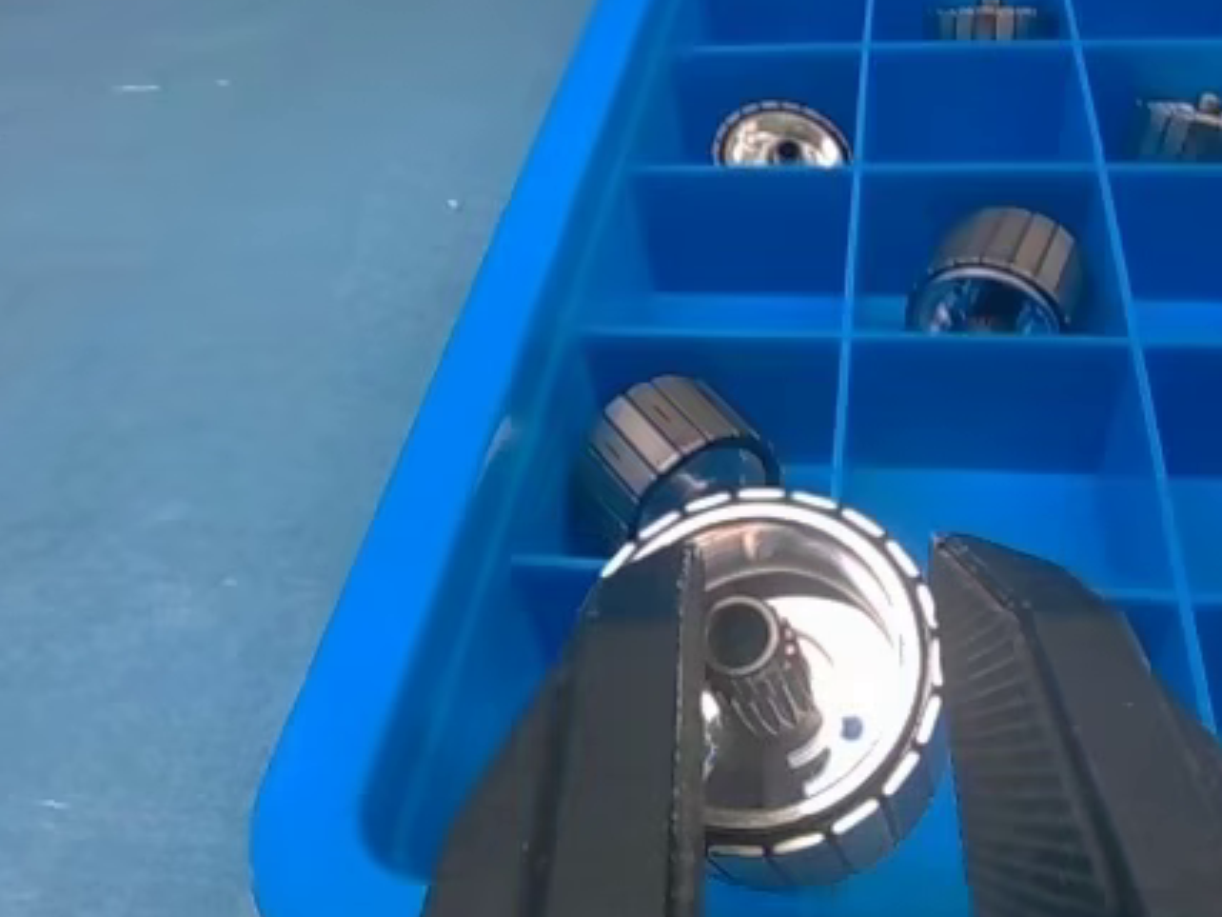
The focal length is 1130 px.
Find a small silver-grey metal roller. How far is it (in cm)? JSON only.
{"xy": [1009, 261], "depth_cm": 22.0}
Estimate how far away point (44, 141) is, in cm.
36.8
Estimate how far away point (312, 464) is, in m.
0.25
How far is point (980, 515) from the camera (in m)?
0.22
